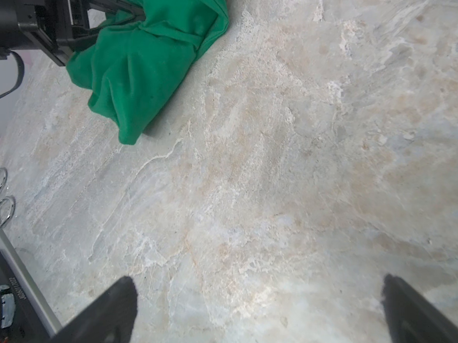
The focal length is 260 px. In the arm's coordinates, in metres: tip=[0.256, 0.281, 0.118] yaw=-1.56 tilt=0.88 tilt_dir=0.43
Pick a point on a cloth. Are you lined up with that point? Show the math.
Cloth: pixel (133, 68)
Going straight down, the gripper lands at: (330, 260)
Error right in the picture ≈ -0.167 m
Error up in the picture ≈ 0.163 m
Picture right, in the arm's axes = (cos(yaw), sin(yaw)) = (cos(-1.56), sin(-1.56)) = (0.011, -1.000)
Picture up, in the arm's axes = (-sin(yaw), cos(yaw)) = (1.000, 0.011)
Move = error right × picture right + error up × picture up = -0.167 × (0.011, -1.000) + 0.163 × (1.000, 0.011) = (0.161, 0.169) m
Target = tip + move = (0.256, 0.281) + (0.161, 0.169) = (0.417, 0.450) m
Length of the move = √(0.161² + 0.169²) = 0.233 m
Lined up (within 0.02 m)? 0.233 ≥ 0.02, so no
